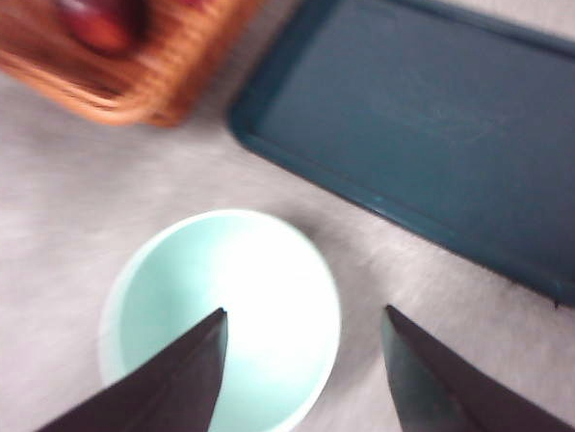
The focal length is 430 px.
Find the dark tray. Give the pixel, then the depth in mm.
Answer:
[439,131], 275 mm

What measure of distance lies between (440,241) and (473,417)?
7.54 inches

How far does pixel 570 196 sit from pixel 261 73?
0.216 metres

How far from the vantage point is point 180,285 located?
0.839ft

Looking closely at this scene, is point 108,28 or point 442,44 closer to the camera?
point 442,44

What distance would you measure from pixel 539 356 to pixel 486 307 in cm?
3.5

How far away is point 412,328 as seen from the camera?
0.104 meters

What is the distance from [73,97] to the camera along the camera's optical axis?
10.71 inches

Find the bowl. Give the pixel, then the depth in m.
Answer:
[266,314], 0.265 m

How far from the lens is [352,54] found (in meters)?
0.308

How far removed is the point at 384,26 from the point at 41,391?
334mm

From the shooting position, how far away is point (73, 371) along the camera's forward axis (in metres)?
0.280

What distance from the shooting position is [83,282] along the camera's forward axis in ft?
0.983

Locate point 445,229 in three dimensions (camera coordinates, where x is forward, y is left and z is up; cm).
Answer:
(25.2, -9.2, -0.8)

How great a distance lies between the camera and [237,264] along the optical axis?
274mm

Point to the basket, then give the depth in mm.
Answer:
(131, 73), 340 mm

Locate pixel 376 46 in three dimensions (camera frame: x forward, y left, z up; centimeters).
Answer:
(30.5, -6.2, 11.9)

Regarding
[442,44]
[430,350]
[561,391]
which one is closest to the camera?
[430,350]

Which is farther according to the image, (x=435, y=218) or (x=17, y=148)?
(x=17, y=148)

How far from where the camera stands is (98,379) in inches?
10.83
